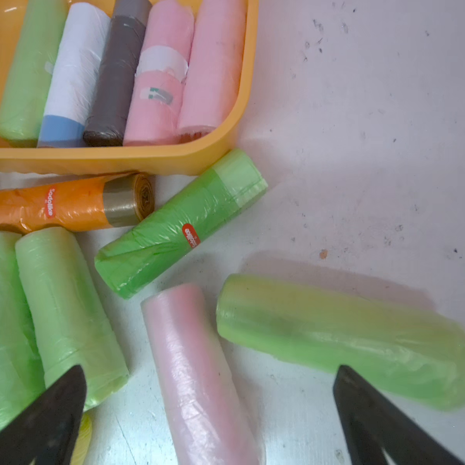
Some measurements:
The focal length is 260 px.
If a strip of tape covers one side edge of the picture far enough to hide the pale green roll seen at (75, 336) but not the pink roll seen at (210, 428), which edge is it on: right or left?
Left.
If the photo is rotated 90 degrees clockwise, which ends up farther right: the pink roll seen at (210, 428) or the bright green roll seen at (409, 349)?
The bright green roll.
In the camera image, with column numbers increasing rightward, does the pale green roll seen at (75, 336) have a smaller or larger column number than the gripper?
Smaller.
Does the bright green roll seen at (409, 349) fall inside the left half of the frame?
No.
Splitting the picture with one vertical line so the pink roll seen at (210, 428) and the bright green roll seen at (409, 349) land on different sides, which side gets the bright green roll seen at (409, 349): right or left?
Right.
